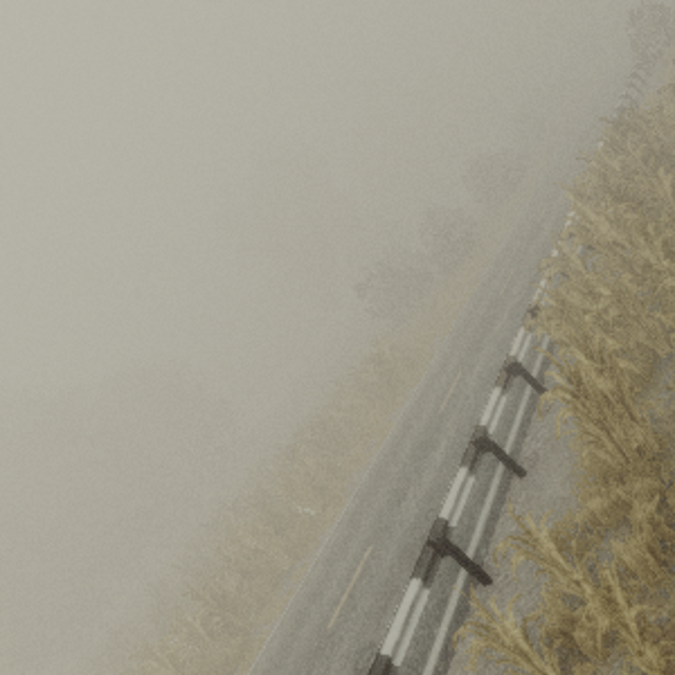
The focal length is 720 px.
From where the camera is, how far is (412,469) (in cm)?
1558

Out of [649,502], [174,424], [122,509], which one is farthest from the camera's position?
[174,424]

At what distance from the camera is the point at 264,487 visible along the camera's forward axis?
31.2 m

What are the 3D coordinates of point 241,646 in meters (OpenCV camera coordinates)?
(-1.94, 6.65, 17.49)

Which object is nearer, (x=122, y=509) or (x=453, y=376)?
(x=453, y=376)

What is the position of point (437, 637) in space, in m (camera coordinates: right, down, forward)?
(1.31, 3.61, 9.40)

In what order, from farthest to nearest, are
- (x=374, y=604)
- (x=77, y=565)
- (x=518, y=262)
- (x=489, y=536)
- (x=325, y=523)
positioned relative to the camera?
(x=77, y=565) → (x=518, y=262) → (x=325, y=523) → (x=374, y=604) → (x=489, y=536)

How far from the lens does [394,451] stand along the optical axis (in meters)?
18.5

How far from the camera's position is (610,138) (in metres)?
16.1

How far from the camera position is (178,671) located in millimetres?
17179

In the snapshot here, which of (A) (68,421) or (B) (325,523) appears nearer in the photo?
(B) (325,523)

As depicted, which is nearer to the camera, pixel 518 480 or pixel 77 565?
pixel 518 480

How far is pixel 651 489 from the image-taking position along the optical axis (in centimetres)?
760

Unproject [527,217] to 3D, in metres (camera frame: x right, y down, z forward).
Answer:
(8.12, -5.16, 29.31)
